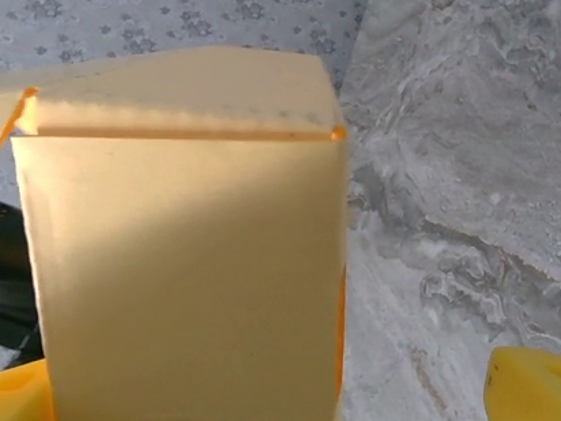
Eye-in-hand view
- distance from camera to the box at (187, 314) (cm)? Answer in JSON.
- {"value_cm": 7.0}
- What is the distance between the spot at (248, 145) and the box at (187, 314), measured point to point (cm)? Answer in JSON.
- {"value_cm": 2.4}
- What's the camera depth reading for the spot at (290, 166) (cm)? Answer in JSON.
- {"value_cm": 6.5}
